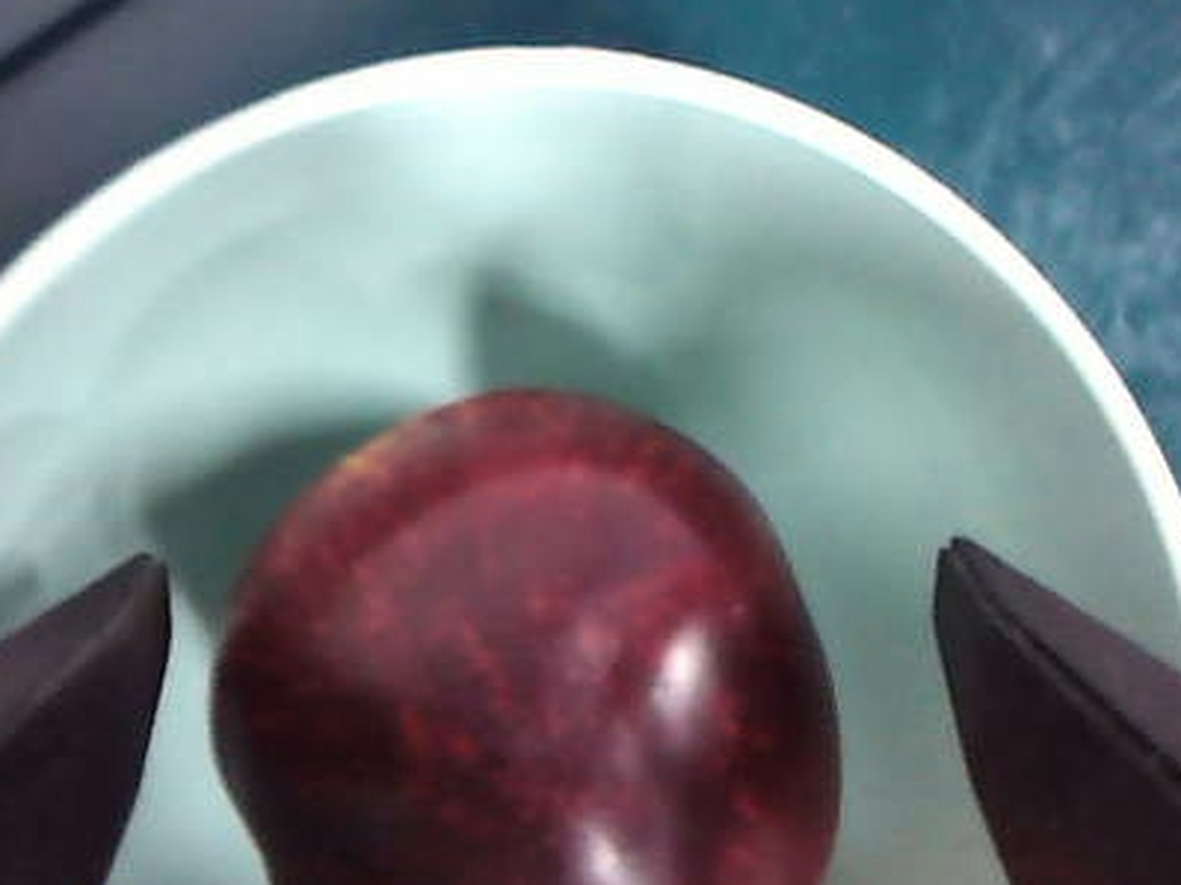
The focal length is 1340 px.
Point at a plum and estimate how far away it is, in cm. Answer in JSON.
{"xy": [534, 688], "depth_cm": 10.8}
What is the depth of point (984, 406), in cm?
13.3
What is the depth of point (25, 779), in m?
0.10
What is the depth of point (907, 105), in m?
0.18
